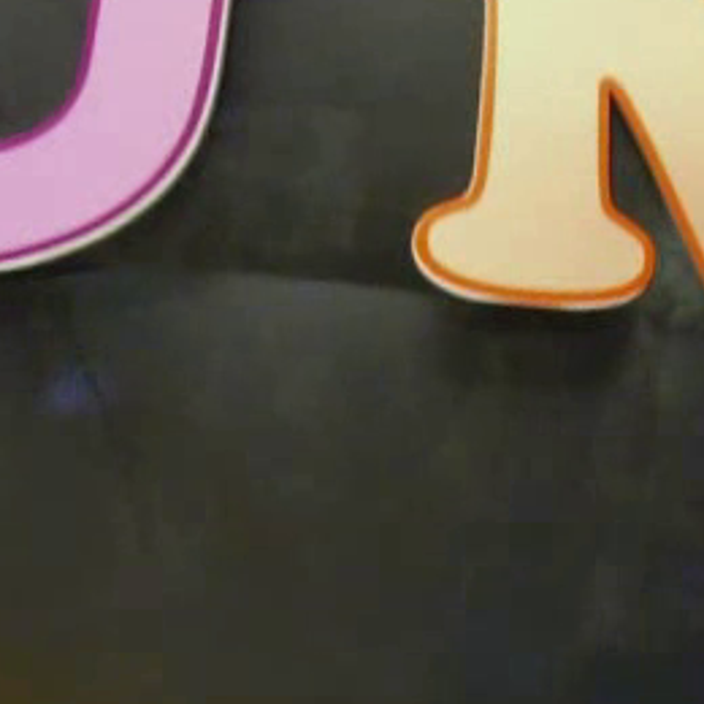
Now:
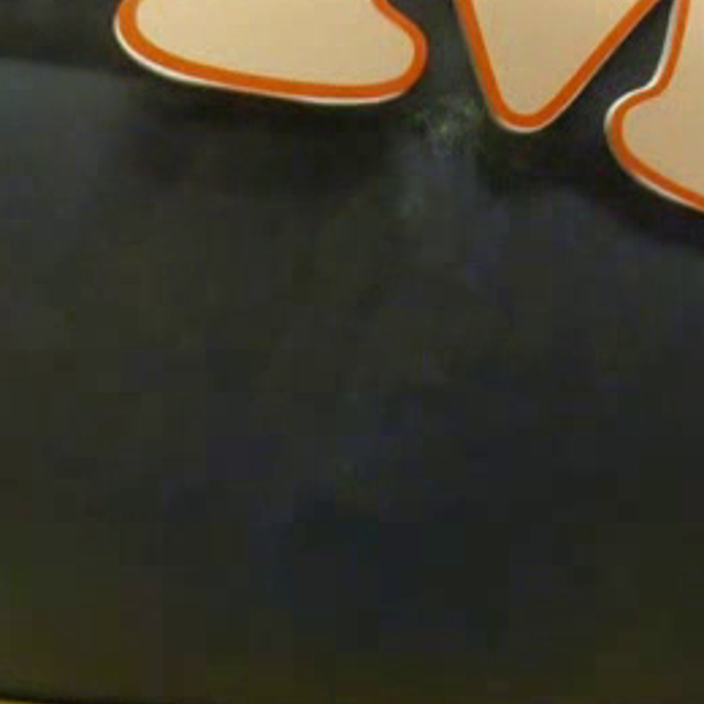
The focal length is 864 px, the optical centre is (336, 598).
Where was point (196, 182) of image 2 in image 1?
[492, 380]
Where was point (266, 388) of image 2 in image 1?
[565, 545]
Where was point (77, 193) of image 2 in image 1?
[398, 393]
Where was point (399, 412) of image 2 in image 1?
[674, 558]
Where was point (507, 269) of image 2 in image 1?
out of view
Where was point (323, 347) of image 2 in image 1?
[608, 509]
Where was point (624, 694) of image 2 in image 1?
out of view
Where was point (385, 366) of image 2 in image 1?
[660, 521]
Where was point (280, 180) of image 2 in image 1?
[558, 372]
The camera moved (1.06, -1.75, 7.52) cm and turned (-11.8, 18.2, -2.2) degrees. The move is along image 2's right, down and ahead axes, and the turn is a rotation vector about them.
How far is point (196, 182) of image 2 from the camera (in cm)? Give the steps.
Match in image 1: (492, 380)
Lens distortion: too large to triangulate
Estimated depth ≈ 28.4 cm
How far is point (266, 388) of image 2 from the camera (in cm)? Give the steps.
Match in image 1: (565, 545)
Lens distortion: too large to triangulate
Estimated depth ≈ 33.8 cm
